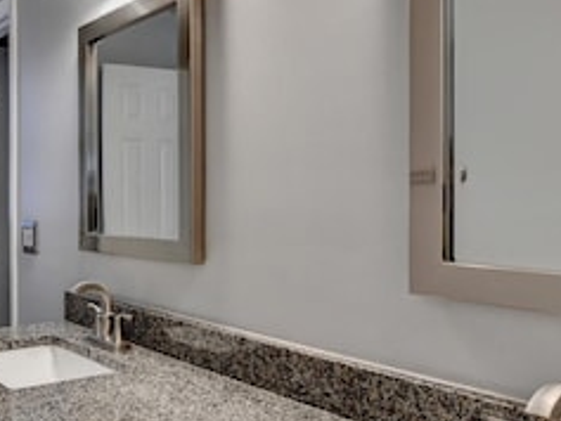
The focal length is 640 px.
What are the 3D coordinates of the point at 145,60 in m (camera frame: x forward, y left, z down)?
(1.79, 0.39, -0.43)

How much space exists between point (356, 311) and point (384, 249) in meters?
0.14

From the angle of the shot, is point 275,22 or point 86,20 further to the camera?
point 86,20

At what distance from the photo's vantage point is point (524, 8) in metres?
1.09

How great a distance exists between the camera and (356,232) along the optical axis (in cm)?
131

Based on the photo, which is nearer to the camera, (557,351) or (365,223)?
(557,351)

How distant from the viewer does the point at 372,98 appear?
1280mm

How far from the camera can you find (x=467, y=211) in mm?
1150

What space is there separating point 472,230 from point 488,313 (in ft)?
0.43

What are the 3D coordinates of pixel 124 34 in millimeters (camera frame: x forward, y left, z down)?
(1864, 471, -528)

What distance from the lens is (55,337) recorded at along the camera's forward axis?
1.82m

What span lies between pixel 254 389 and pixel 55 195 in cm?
119

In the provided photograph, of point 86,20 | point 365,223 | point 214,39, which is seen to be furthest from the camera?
point 86,20

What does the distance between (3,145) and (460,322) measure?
259 centimetres

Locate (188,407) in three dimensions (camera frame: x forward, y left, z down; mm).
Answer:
(1269, 190, 389)

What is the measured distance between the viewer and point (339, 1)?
134 centimetres

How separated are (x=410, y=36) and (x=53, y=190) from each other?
150 cm

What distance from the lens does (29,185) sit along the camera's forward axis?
7.75ft

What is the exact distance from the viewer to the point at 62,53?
2.15 m

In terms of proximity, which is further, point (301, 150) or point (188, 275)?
point (188, 275)

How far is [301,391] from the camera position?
1348mm

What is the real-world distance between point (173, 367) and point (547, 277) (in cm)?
88

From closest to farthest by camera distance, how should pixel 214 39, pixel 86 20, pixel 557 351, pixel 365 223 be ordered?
pixel 557 351 < pixel 365 223 < pixel 214 39 < pixel 86 20
